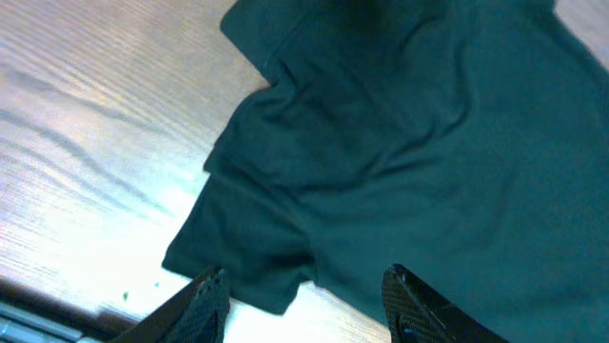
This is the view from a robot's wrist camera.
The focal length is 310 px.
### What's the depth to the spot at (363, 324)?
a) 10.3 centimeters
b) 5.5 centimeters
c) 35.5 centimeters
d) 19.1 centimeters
c)

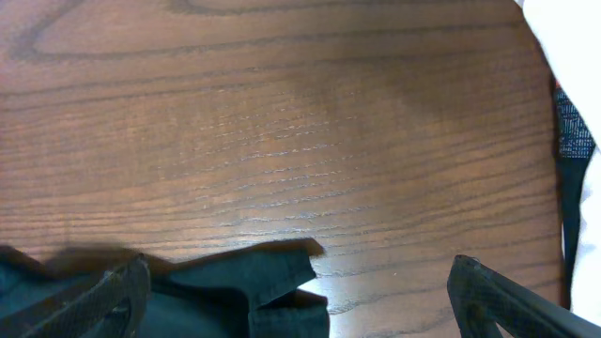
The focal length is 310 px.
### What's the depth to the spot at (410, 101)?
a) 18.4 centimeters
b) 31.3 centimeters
a)

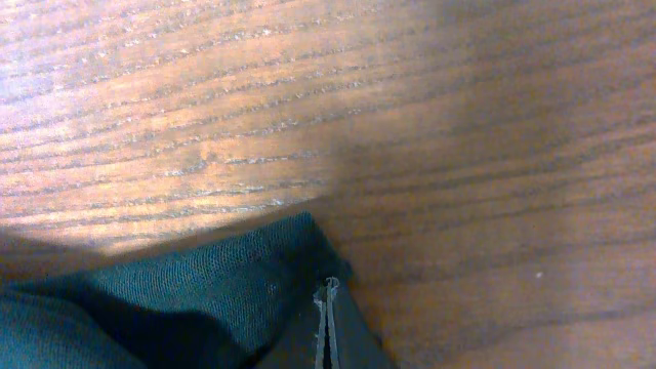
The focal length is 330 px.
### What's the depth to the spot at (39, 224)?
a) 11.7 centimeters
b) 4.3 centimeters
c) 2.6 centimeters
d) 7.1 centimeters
a)

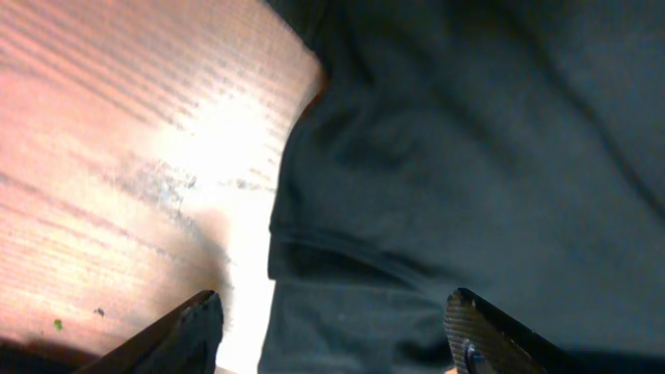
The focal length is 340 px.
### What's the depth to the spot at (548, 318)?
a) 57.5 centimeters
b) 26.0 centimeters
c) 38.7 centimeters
b)

